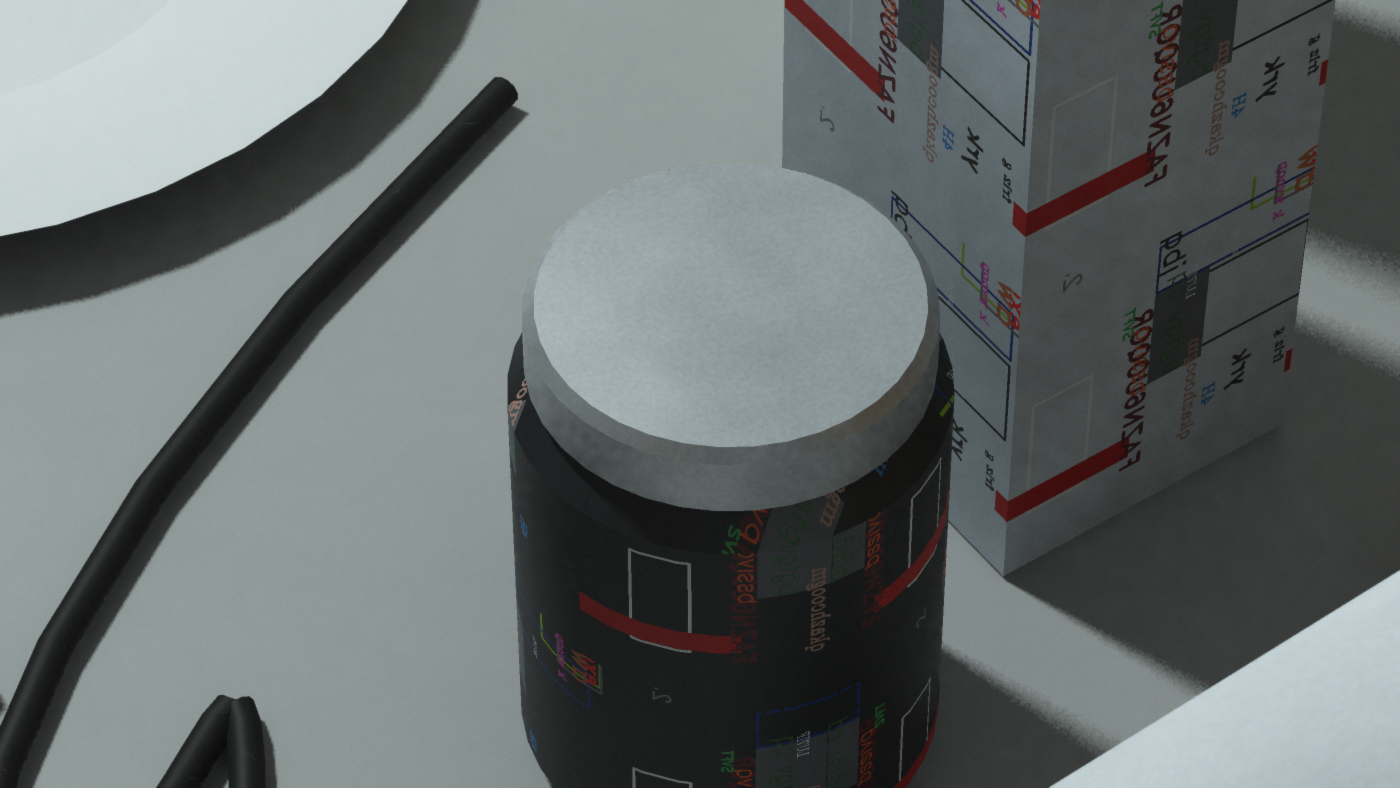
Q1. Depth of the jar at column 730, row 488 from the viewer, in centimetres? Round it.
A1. 78

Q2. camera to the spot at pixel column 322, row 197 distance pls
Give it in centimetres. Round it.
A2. 97

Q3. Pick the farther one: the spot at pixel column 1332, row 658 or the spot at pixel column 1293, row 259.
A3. spot at pixel column 1293, row 259

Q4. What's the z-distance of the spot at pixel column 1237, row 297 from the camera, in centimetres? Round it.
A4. 89

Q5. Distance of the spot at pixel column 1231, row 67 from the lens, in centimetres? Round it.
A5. 84

